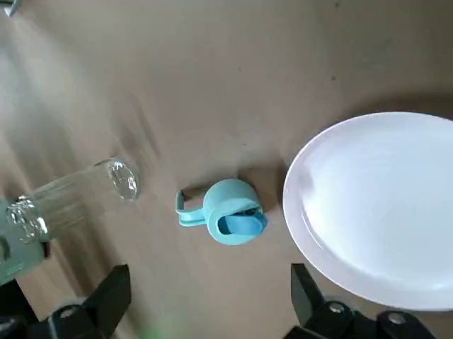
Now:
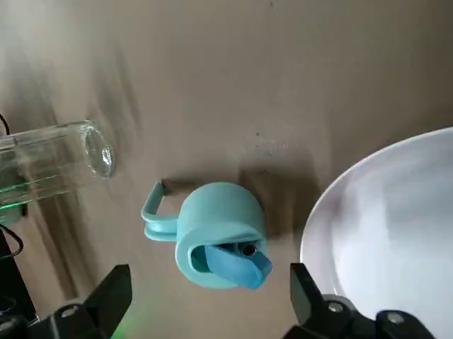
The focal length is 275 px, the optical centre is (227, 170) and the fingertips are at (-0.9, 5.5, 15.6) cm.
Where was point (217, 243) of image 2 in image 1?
[232, 213]
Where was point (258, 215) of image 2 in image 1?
[254, 194]
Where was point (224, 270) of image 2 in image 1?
[240, 228]
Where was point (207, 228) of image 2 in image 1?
[223, 206]
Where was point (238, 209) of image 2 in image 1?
[241, 191]
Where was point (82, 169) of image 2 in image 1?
[110, 198]
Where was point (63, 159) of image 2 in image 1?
[92, 194]
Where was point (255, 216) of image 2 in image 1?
[252, 195]
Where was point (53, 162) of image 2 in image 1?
[83, 198]
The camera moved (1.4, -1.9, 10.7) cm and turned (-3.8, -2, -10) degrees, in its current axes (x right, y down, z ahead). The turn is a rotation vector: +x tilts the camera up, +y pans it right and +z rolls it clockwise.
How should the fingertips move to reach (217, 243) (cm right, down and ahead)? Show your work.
In image 1: (232, 213)
Lens distortion: small
Corrected for the turn = (232, 213) rotated by (3.8, 2, 10) degrees = (236, 196)
Shift in y = 196 - 243 = -47 px
Pixels from centre = 196 - 170 = 26 px
Depth = (focal length * move down - pixels from centre * move ahead) / shift = (275 * (-1.9) - 26 * 10.7) / (-47) = (-522.5 - 278.2) / (-47) = -800.7 / (-47) = 17.0 cm
Right of the camera = (x - centre x) * depth / focal length = (217 - 227) * 17.0 / 275 = -0.6 cm
Down from the camera = (y - centre y) * depth / focal length = (243 - 170) * 17.0 / 275 = 4.5 cm
From the fingertips = (right, down, depth) - fingertips = (-0.6, 4.5, 17.0) - (-0.9, 5.5, 15.6) = (0.3, -1.0, 1.4) cm
Between the fingers? no
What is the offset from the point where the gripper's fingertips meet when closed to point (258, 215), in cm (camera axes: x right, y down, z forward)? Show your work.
In image 1: (254, 194)
Lens distortion: small
Corrected for the turn = (254, 194) rotated by (3.8, 2, 10) degrees = (261, 181)
Shift in y = 181 - 215 = -34 px
Pixels from centre = 181 - 170 = 11 px
Depth = (focal length * move down - pixels from centre * move ahead) / shift = (275 * (-1.9) - 11 * 10.7) / (-34) = (-522.5 - 117.7) / (-34) = -640.2 / (-34) = 18.8 cm
Right of the camera = (x - centre x) * depth / focal length = (258 - 227) * 18.8 / 275 = 2.1 cm
Down from the camera = (y - centre y) * depth / focal length = (215 - 170) * 18.8 / 275 = 3.1 cm
From the fingertips = (right, down, depth) - fingertips = (2.1, 3.1, 18.8) - (-0.9, 5.5, 15.6) = (3.0, -2.4, 3.2) cm
Between the fingers? no
